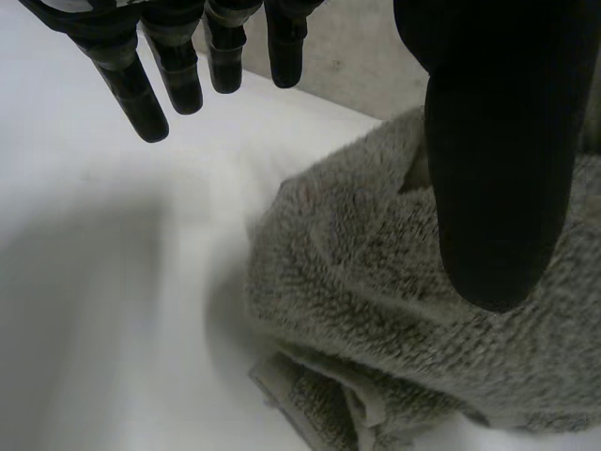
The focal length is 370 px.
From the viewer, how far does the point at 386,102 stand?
0.823 m

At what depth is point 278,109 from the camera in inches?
25.26

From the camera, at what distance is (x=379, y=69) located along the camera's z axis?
774 mm

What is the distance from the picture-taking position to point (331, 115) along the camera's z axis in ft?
2.375

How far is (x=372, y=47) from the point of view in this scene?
740 millimetres

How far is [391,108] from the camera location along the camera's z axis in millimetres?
834

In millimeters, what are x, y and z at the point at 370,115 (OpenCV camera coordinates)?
(156, -257, 832)

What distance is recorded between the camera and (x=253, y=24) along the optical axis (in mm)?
657

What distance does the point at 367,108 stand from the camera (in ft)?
2.686

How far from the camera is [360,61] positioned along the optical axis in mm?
752

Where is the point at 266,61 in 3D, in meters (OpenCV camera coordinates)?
(-0.067, -0.319, 0.701)

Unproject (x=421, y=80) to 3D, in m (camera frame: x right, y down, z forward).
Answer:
(0.265, -0.329, 0.813)
